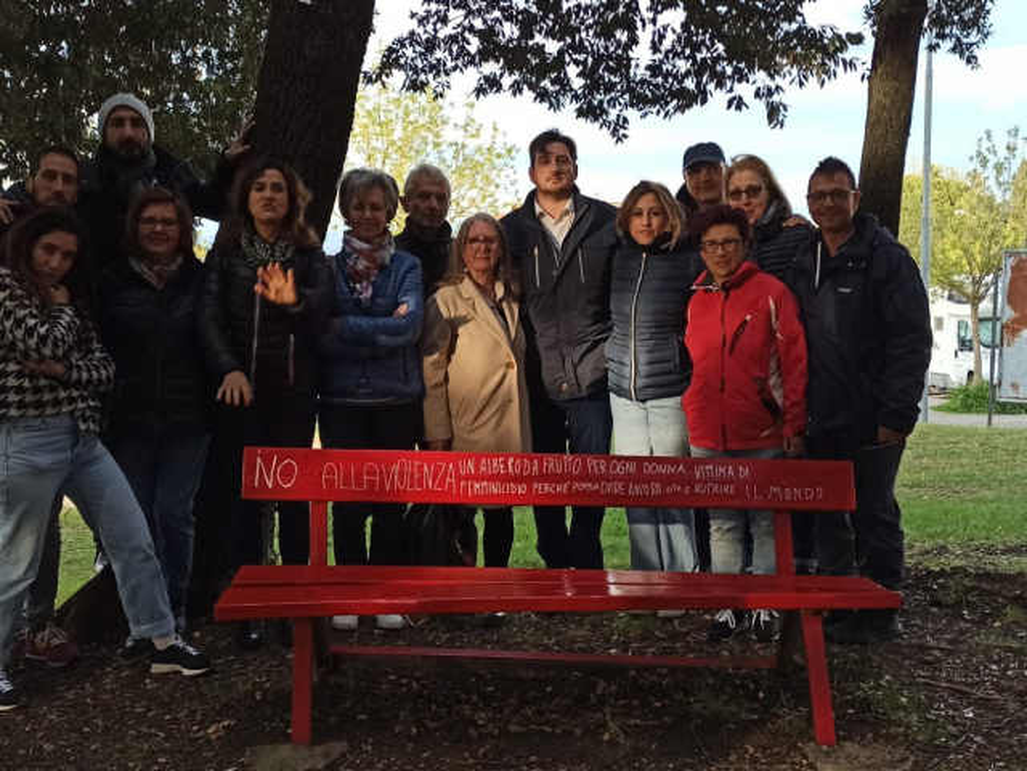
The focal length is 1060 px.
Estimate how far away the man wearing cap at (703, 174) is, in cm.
528.9
